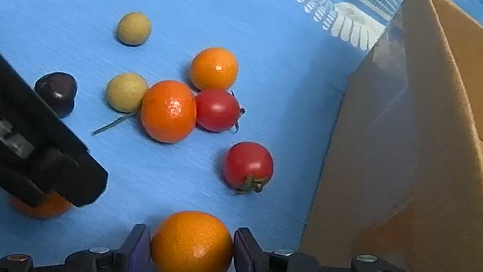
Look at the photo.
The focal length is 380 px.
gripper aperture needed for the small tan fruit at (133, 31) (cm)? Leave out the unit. 2.7
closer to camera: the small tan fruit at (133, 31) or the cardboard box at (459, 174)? cardboard box
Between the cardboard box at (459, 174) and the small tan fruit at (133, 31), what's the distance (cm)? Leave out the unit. 24.5
